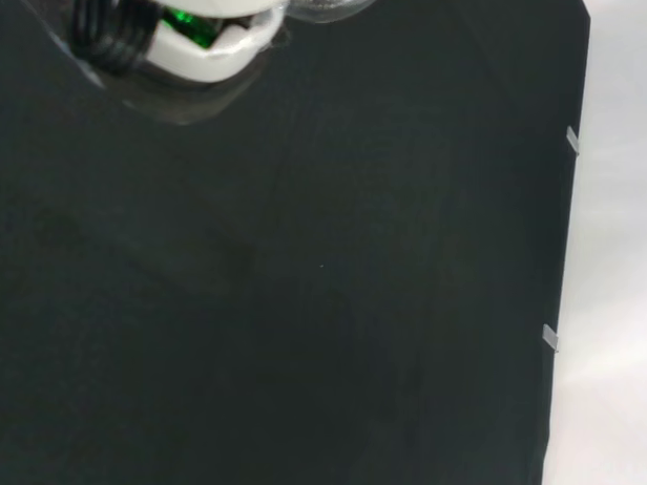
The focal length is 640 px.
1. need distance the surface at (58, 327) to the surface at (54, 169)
Roughly 3.0 inches.
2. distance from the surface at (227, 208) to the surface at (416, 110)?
Roughly 9.9 inches.
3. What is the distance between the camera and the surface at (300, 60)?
Depth: 18.4 inches.
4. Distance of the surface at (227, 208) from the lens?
Maybe 15.8 inches.
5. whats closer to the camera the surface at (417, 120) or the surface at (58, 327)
The surface at (58, 327) is nearer the lens.
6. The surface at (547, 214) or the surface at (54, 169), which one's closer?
That's the surface at (54, 169).
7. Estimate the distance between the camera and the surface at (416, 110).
I'd estimate 23.0 inches.
